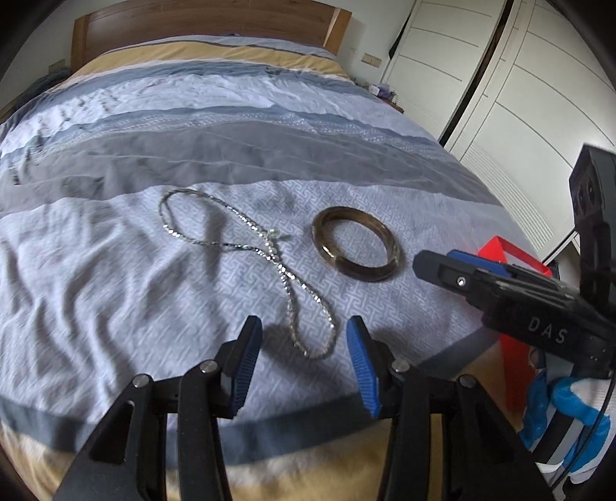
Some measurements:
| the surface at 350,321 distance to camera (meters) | 0.118 |
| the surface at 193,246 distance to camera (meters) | 0.148 |
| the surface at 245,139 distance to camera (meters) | 0.252 |
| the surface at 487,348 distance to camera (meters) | 0.162 |
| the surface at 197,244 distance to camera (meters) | 0.150 |
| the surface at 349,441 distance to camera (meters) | 0.101 |
